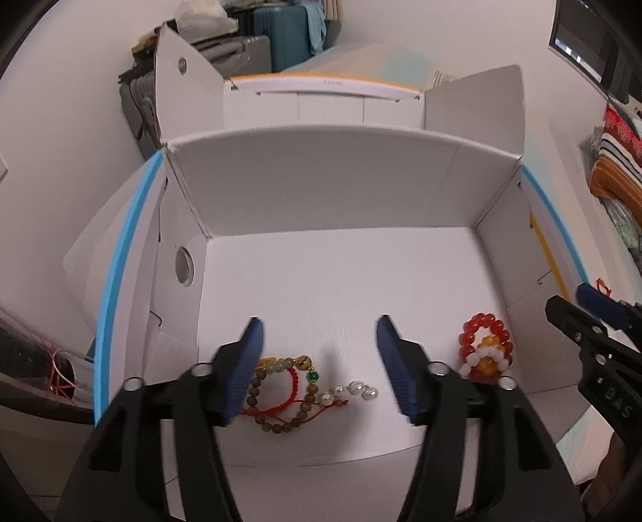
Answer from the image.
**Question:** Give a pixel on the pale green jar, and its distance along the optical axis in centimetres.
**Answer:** This image doesn't seem to have a pale green jar in it.

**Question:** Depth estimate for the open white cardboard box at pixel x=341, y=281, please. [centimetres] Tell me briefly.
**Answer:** About 23.0 centimetres.

